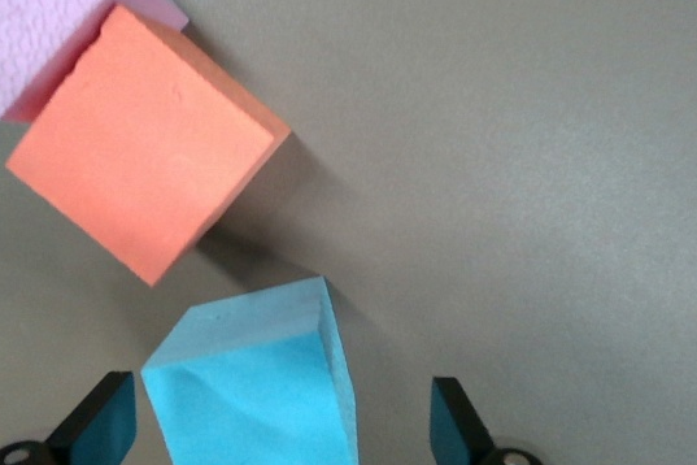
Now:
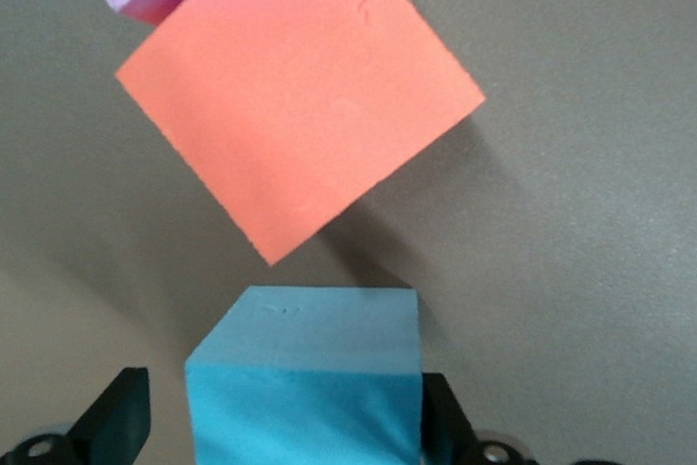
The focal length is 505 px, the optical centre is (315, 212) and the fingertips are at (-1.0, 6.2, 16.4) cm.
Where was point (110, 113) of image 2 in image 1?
[17, 191]
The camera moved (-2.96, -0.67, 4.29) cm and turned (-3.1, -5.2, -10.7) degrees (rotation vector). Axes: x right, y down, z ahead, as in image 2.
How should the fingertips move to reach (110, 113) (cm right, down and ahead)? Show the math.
Same point in image 1: (17, 191)
Lens distortion: small, but the parallax is too slight for a reliable depth
Depth by eye ≈ 18.3 cm
Right of the camera = (x − centre x) × depth / focal length = (110 − 315) × 18.3 / 505 = -7.4 cm
Down from the camera = (y − centre y) × depth / focal length = (113 − 212) × 18.3 / 505 = -3.6 cm
From the fingertips = (right, down, depth) − fingertips = (-7.4, -3.6, 18.3) − (-1.0, 6.2, 16.4) = (-6.4, -9.8, 1.9) cm
Between the fingers? no
